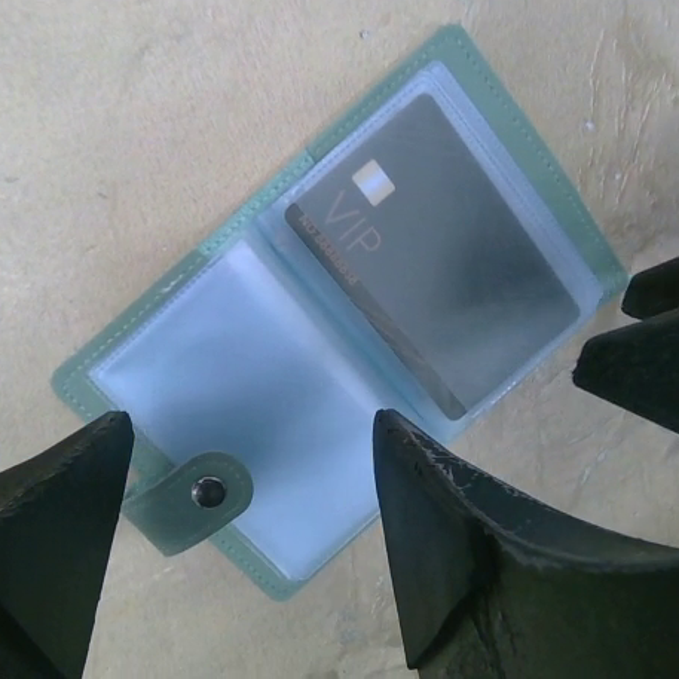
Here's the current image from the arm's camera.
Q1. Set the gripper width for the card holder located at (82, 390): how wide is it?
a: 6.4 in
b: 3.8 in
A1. b

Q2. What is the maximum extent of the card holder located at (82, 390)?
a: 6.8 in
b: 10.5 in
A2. a

